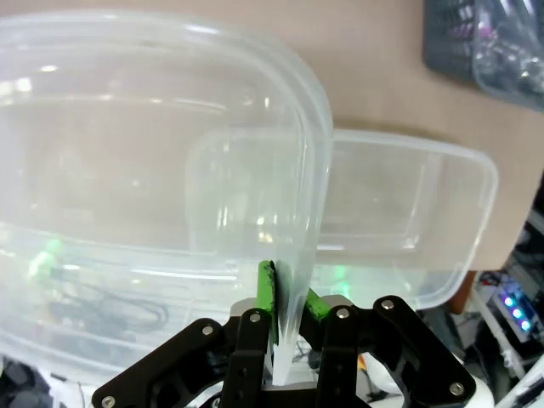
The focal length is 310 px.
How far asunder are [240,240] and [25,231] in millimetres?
334

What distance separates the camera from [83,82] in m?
0.29

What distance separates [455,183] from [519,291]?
196.2 cm

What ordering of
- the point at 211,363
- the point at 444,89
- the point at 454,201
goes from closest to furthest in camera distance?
the point at 211,363
the point at 444,89
the point at 454,201

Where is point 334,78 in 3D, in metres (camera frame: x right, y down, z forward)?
(0.069, -0.147, 0.318)

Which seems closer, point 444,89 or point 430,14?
point 430,14

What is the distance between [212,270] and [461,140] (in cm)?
36.4

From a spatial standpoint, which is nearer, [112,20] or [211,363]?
[211,363]

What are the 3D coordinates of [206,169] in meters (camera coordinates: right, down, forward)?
(-0.072, -0.045, 0.332)

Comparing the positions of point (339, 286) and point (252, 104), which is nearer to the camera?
point (252, 104)

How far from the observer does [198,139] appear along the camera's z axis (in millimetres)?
319

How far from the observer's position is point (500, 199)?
1.274 ft

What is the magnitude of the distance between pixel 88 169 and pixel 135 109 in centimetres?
10.3

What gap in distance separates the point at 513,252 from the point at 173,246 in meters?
1.75

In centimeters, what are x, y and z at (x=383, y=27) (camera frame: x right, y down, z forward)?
(12.5, -20.5, 28.8)

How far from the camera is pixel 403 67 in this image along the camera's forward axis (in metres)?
0.31

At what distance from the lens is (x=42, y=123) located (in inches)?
12.05

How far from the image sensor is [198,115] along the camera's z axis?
1.008 ft

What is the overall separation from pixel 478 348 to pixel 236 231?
2340 mm

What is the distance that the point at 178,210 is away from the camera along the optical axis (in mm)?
351

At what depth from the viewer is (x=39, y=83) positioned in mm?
284

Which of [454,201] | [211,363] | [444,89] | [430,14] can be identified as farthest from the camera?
[454,201]

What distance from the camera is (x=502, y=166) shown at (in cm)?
36.3
